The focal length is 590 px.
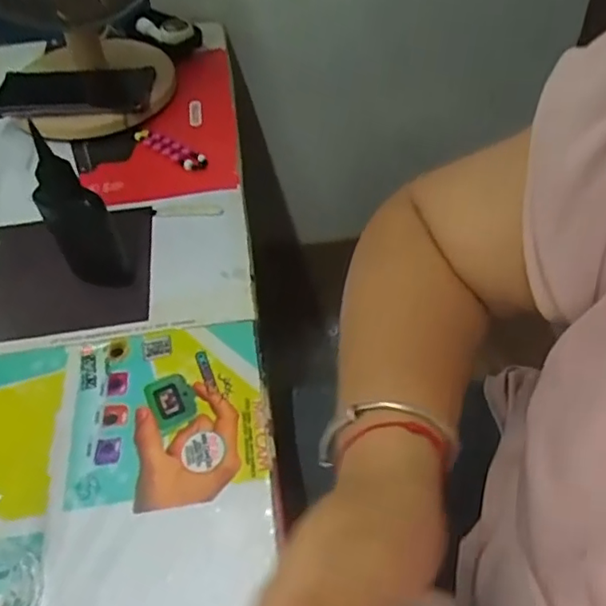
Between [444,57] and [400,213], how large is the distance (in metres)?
0.358

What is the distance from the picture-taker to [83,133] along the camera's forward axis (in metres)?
0.620

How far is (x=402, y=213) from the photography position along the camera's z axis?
1.156ft

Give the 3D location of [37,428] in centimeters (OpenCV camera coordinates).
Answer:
(-18.5, 8.7, 40.7)

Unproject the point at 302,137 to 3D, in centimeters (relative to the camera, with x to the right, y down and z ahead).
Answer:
(-0.1, -25.9, 91.8)

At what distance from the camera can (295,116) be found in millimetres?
878

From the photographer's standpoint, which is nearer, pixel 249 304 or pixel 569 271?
pixel 569 271

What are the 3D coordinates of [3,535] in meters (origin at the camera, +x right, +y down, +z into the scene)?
(-0.184, 0.143, 0.360)

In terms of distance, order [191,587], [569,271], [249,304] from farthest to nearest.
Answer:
1. [249,304]
2. [191,587]
3. [569,271]

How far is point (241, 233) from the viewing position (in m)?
0.519

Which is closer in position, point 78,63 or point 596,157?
point 596,157

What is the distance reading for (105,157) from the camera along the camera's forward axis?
599mm

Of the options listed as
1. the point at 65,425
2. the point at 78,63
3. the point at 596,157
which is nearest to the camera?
the point at 596,157

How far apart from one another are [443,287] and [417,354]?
1.79 inches

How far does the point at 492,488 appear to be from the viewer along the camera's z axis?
43.7 centimetres

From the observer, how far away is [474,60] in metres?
0.631

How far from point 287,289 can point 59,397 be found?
692 mm

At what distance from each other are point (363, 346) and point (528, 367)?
245 millimetres

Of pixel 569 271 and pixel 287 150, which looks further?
pixel 287 150

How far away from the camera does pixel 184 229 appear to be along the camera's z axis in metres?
0.527

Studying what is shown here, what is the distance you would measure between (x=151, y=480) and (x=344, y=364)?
147 mm

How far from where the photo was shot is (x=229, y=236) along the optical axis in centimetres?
51.9

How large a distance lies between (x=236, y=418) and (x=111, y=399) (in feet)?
0.304
